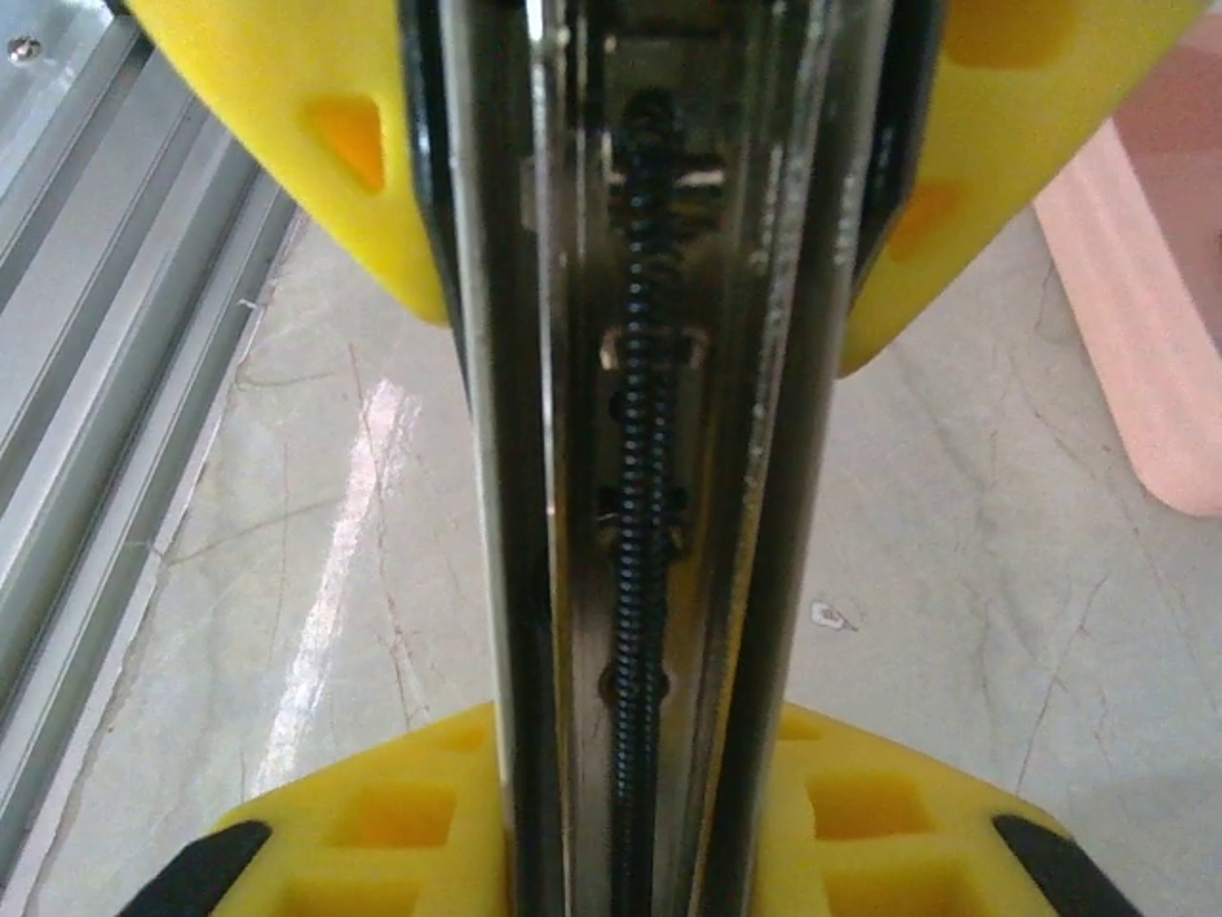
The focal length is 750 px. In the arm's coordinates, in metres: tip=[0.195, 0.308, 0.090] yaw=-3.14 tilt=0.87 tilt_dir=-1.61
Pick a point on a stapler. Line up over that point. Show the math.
Stapler: pixel (650, 383)
Going straight down, the gripper lands at: (614, 744)
Gap right in the picture ≈ 0.000 m
Gap up in the picture ≈ 0.018 m
Picture right, in the arm's axes = (cos(yaw), sin(yaw)) = (cos(-3.14), sin(-3.14)) = (-1.000, -0.002)
Picture up, in the arm's axes = (-sin(yaw), cos(yaw)) = (0.002, -1.000)
Move = gap right * picture right + gap up * picture up = 0.000 * (-1.000, -0.002) + 0.018 * (0.002, -1.000) = (0.000, -0.018) m
New position = tip + move = (0.195, 0.308) + (0.000, -0.018) = (0.195, 0.290) m
Distance to move = sqrt(0.000^2 + (-0.018)^2) = 0.018 m
Lined up to begin with (within 0.02 m)? 0.018 < 0.02, so yes
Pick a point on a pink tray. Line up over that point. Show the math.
Pink tray: pixel (1165, 365)
Going straight down, the gripper lands at: (614, 744)
Gap right in the picture ≈ 0.130 m
Gap up in the picture ≈ 0.082 m
Picture right, in the arm's axes = (cos(yaw), sin(yaw)) = (cos(-3.14), sin(-3.14)) = (-1.000, -0.002)
Picture up, in the arm's axes = (-sin(yaw), cos(yaw)) = (0.002, -1.000)
Move = gap right * picture right + gap up * picture up = 0.130 * (-1.000, -0.002) + 0.082 * (0.002, -1.000) = (-0.130, -0.082) m
New position = tip + move = (0.195, 0.308) + (-0.130, -0.082) = (0.065, 0.226) m
Distance to move = sqrt((-0.130)^2 + (-0.082)^2) = 0.154 m
Lined up to begin with (within 0.02 m)? 0.154 >= 0.02, so no
